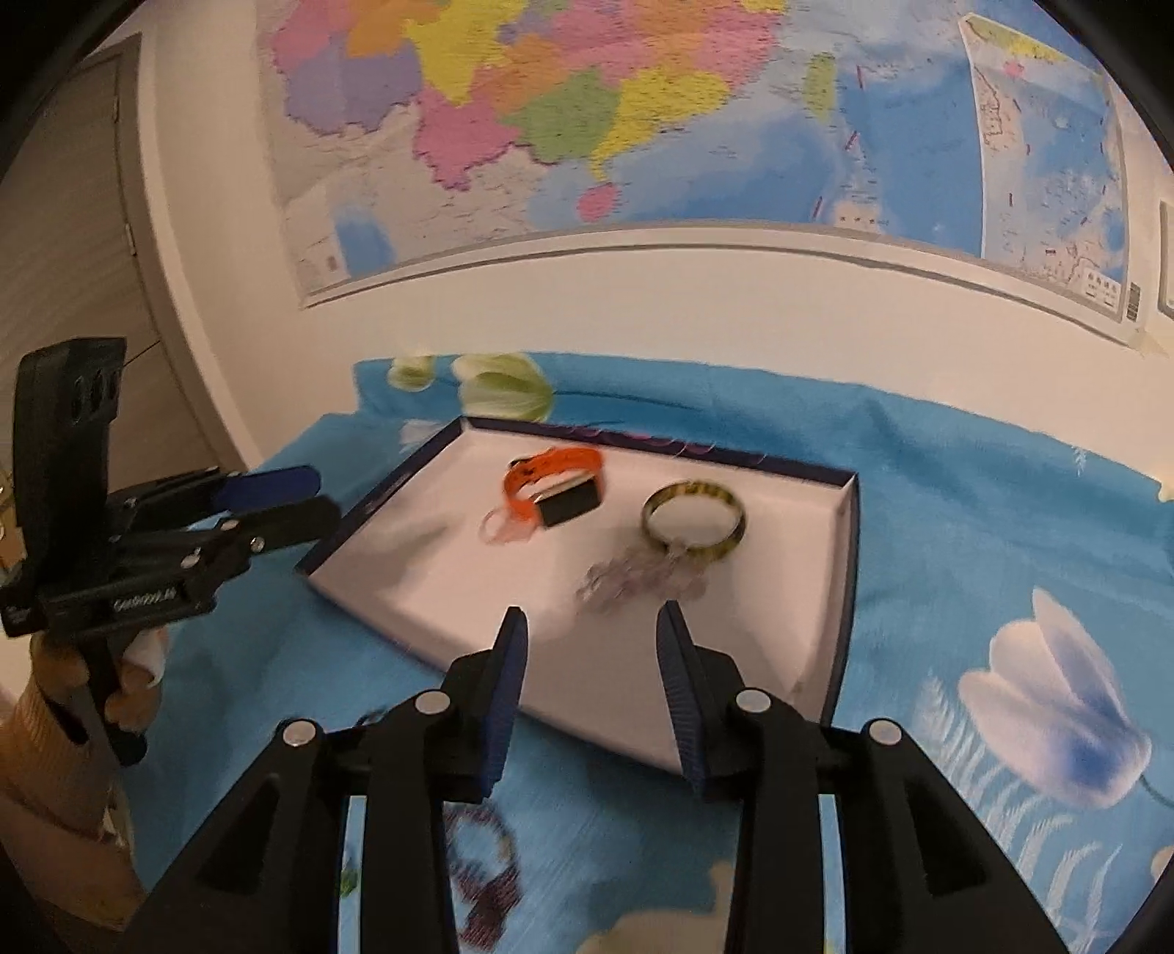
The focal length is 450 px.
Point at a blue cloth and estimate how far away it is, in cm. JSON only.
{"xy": [952, 494], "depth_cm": 24.3}
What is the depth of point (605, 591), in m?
0.23
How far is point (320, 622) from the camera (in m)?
0.24
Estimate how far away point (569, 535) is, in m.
0.27
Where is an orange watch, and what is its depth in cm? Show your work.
Location: (577, 494)
Endpoints: (507, 502), (601, 471)
Apparent span = √((601 − 507)² + (502 − 471)²) = 99 px
True span ≈ 6.1 cm
Distance = focal length × true span ÷ apparent span = 450 × 6.1 ÷ 99 = 27.7 cm
